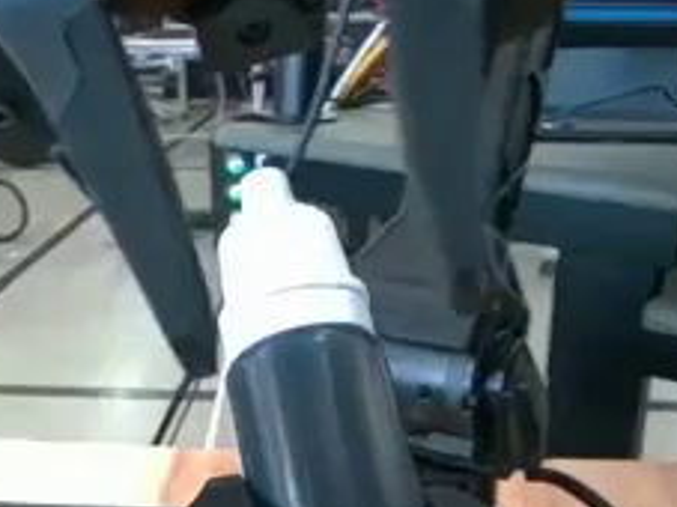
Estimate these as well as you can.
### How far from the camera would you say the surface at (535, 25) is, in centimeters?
Roughly 17 centimeters.

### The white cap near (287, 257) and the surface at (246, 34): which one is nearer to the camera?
The white cap near (287, 257).

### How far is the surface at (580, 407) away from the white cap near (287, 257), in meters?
Roughly 0.65 meters.

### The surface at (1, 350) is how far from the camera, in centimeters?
Roughly 307 centimeters.

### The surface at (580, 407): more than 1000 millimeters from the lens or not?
No.

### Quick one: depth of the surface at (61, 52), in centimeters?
Roughly 13 centimeters.

